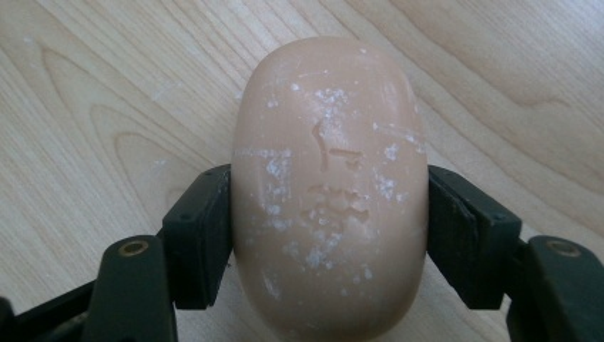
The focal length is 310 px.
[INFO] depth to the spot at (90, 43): 4.7 inches
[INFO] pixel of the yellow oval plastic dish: can't see any yellow oval plastic dish
